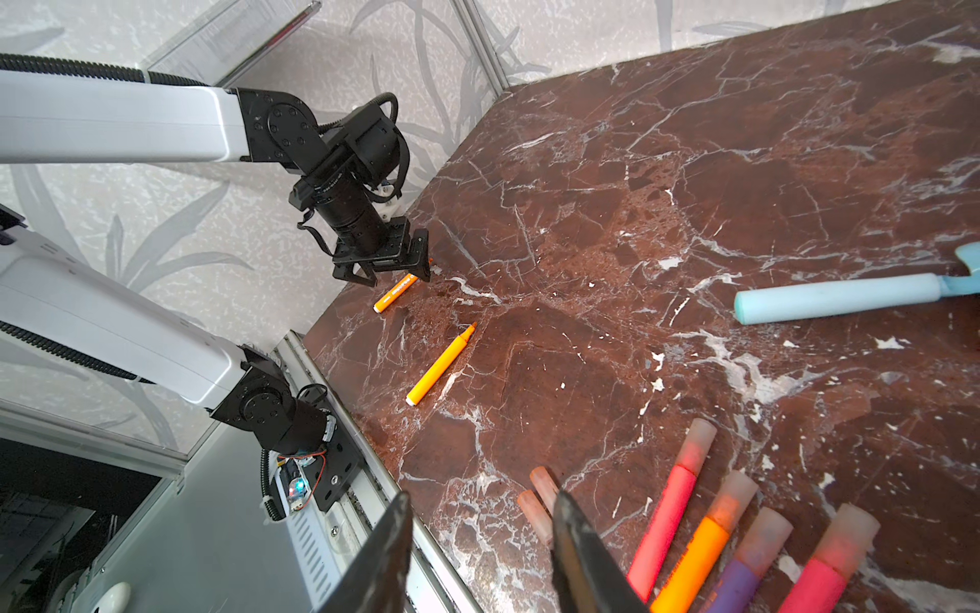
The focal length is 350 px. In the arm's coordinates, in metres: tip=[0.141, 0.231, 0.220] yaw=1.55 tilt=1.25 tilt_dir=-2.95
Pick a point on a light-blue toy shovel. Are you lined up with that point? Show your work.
Light-blue toy shovel: pixel (848, 297)
Going straight down, the gripper lands at: (639, 580)
Gap right in the image ≈ 0.186 m
Gap up in the image ≈ 0.137 m
Image right, in the arm's axes = (cos(yaw), sin(yaw)) = (cos(1.55), sin(1.55)) = (0.021, 1.000)
Image up, in the arm's axes = (-sin(yaw), cos(yaw)) = (-1.000, 0.021)
Move = gap right × image right + gap up × image up = 0.186 × (0.021, 1.000) + 0.137 × (-1.000, 0.021) = (-0.133, 0.189) m
Target = tip + move = (0.141, 0.231) + (-0.133, 0.189) = (0.008, 0.420) m
Distance to move = √((-0.133)² + 0.189²) = 0.231 m
Lined up (within 0.02 m)? 0.231 ≥ 0.02, so no
